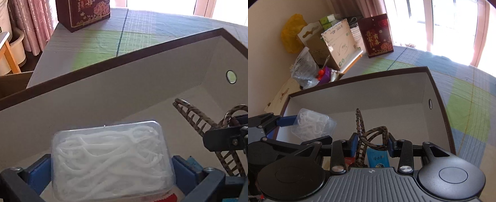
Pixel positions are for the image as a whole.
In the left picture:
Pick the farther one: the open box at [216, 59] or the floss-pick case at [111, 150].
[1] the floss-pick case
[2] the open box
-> 2
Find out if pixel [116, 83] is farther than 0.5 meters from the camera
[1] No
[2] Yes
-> 1
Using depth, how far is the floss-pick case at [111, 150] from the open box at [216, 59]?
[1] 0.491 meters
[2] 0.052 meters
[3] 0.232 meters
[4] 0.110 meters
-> 3
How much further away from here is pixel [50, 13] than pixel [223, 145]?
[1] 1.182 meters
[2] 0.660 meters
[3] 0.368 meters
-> 1
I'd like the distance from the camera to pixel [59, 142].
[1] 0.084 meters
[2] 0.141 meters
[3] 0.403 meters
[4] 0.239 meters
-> 2
